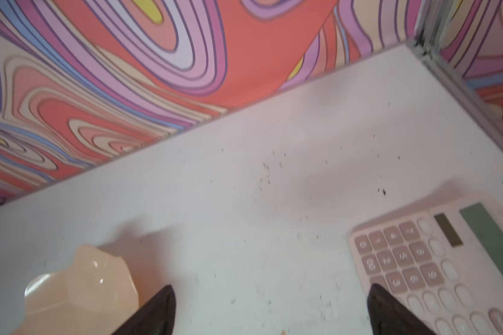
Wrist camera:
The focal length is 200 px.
(1) Does hugging the left side of the frame give less or more clearance from the pink calculator seen at <454, 266> than hugging the right side?
Solution: more
(2) Which way must the camera pan, left or right, for the bowl seen at <77, 297> to leave the frame without ever passing the middle?
Solution: right
